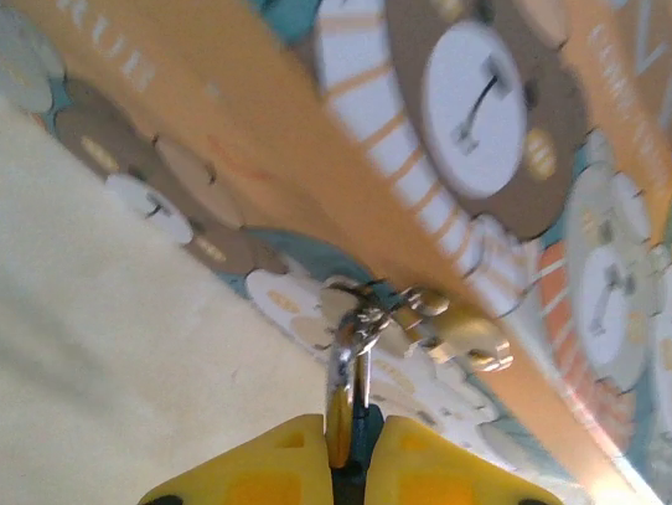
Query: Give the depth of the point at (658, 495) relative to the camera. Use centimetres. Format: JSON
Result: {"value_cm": 10.3}
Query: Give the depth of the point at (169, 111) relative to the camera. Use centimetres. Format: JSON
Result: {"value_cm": 6.8}
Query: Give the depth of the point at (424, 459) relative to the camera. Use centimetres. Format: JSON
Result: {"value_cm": 7.3}
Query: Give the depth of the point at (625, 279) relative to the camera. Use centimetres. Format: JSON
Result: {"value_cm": 9.8}
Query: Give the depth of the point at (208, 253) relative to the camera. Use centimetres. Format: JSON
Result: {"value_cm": 10.9}
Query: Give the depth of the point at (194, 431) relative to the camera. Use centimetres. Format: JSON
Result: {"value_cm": 11.2}
